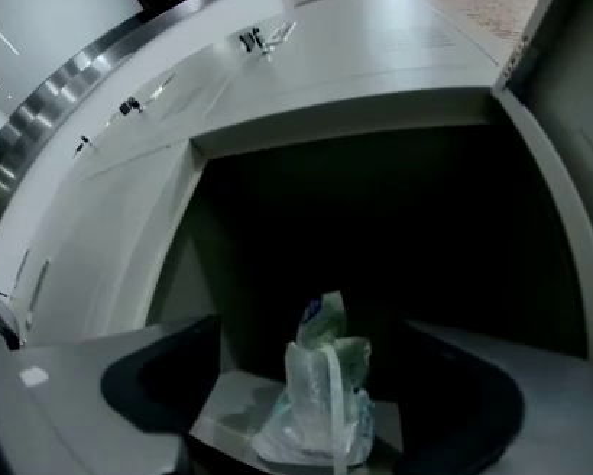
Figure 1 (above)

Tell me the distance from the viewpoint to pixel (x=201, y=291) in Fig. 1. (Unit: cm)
It's about 23 cm away.
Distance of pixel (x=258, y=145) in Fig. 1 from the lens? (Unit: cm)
17 cm, roughly.
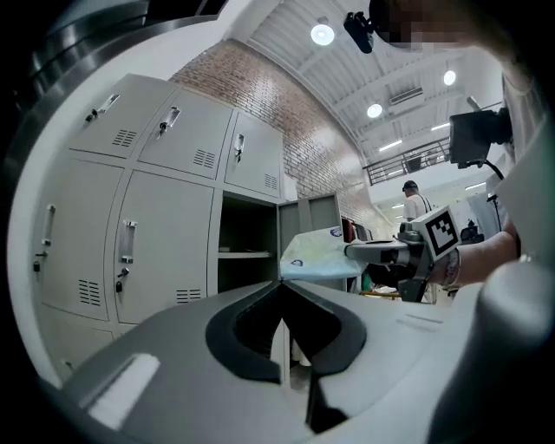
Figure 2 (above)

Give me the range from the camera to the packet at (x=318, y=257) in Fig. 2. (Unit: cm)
Its depth is about 22 cm.
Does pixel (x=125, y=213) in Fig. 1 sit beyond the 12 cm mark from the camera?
Yes.
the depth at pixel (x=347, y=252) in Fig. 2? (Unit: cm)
I'd say 21 cm.
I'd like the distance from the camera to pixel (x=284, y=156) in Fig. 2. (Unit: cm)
Somewhere near 138 cm.
